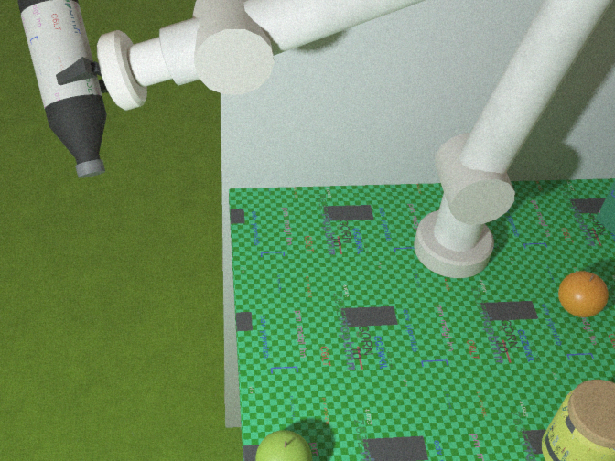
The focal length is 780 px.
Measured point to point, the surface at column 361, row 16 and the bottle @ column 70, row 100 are 31.5 centimeters apart.
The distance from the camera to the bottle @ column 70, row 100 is 81.8 centimeters.
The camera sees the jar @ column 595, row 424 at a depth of 84.0 centimeters.
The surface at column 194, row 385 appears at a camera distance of 179.9 centimeters.
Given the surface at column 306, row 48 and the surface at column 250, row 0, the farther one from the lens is the surface at column 306, row 48.
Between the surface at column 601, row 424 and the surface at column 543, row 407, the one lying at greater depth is the surface at column 543, row 407.
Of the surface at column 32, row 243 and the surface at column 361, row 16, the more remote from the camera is the surface at column 32, row 243.
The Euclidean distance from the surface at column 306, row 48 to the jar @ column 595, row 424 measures 56.9 centimeters.
